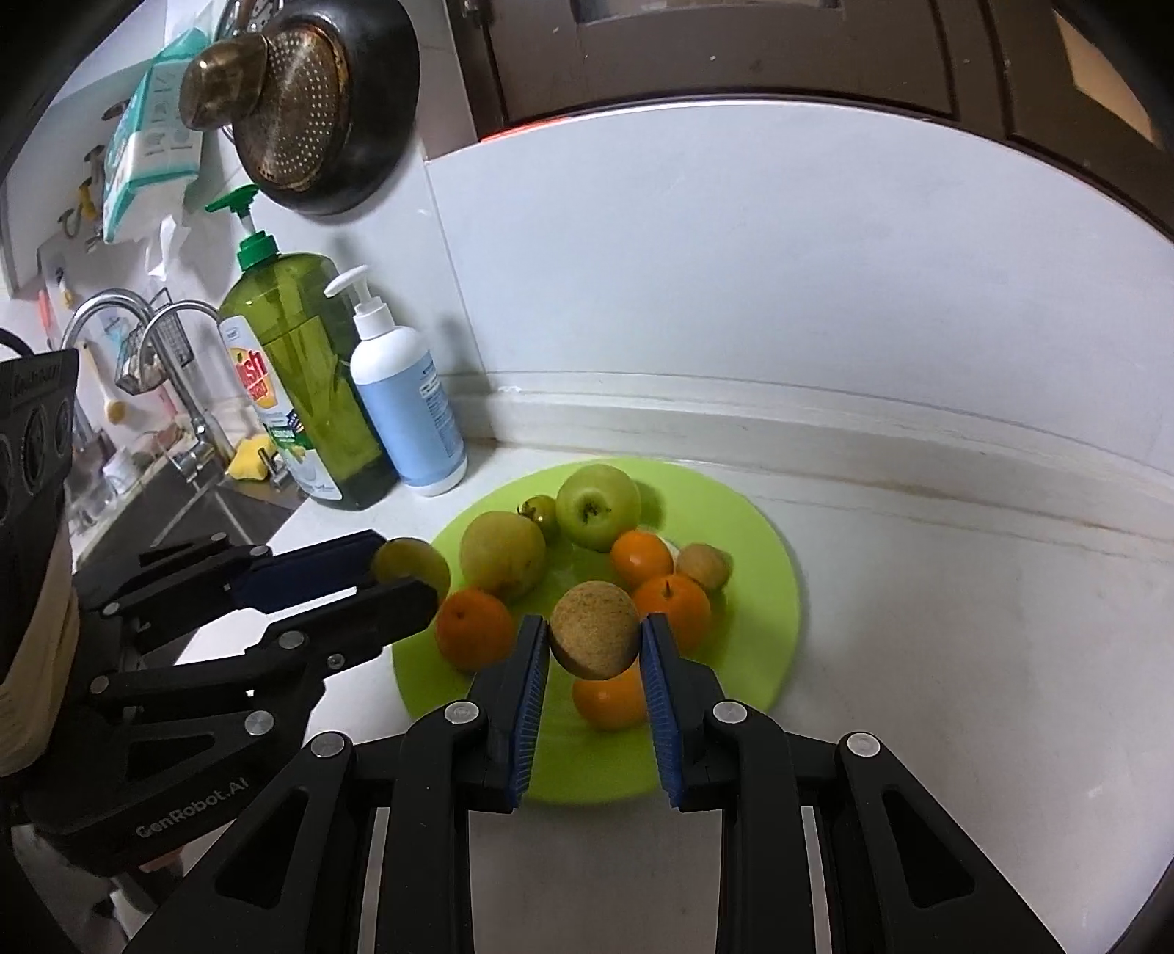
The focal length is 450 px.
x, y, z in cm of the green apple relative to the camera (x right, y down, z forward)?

(0.2, 0.0, 24.8)

